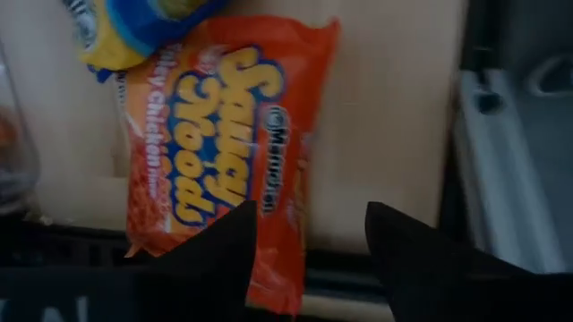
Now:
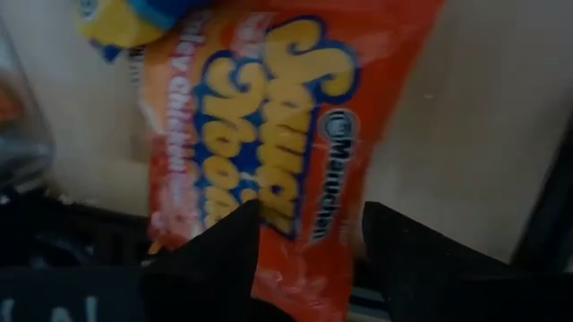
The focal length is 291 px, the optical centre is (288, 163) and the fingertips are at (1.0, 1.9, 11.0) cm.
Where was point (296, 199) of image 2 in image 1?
[247, 179]
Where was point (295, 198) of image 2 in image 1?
[246, 177]
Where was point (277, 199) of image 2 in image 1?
[232, 179]
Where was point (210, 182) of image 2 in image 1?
[180, 172]
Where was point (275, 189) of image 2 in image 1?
[230, 171]
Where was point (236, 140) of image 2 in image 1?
[199, 135]
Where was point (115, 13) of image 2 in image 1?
[109, 43]
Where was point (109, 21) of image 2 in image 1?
[104, 50]
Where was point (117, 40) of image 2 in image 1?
[109, 65]
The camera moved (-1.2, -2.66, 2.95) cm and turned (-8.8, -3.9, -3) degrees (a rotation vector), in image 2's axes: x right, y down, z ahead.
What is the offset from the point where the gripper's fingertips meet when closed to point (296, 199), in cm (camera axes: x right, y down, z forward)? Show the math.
In image 1: (247, 179)
Lens distortion: small
With the camera's turn undone = (247, 179) rotated by (8.8, 3.9, 3) degrees = (267, 133)
Shift in y = 133 - 199 = -66 px
Pixels from centre = 133 - 163 = -30 px
Depth = (focal length × move down - pixels from centre × move ahead) / shift = (291 × (-2.66) - (-30) × 2.95) / (-66) = (-774.06 - (-88.5)) / (-66) = -685.56 / (-66) = 10.4 cm
Right of the camera = (x - centre x) × depth / focal length = (296 - 288) × 10.4 / 291 = 0.3 cm
Down from the camera = (y - centre y) × depth / focal length = (199 - 163) × 10.4 / 291 = 1.3 cm
Offset = (right, down, depth) - fingertips = (0.3, 1.3, 10.4) - (1.0, 1.9, 11.0) = (-0.7, -0.6, -0.6) cm
If I closed now, would that point be between the fingertips? yes
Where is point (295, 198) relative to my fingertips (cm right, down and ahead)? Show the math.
In image 1: (246, 177)
Lens distortion: small
With the camera's turn undone = (246, 177) rotated by (8.8, 3.9, 3) degrees = (266, 131)
Shift in y = 131 - 198 = -67 px
Pixels from centre = 131 - 163 = -32 px
Depth = (focal length × move down - pixels from centre × move ahead) / shift = (291 × (-2.66) - (-32) × 2.95) / (-67) = (-774.06 - (-94.4)) / (-67) = -679.66 / (-67) = 10.1 cm
Right of the camera = (x - centre x) × depth / focal length = (295 - 288) × 10.1 / 291 = 0.2 cm
Down from the camera = (y - centre y) × depth / focal length = (198 - 163) × 10.1 / 291 = 1.2 cm
Offset = (right, down, depth) - fingertips = (0.2, 1.2, 10.1) - (1.0, 1.9, 11.0) = (-0.8, -0.7, -0.9) cm
If I closed now, would that point be between the fingertips? yes
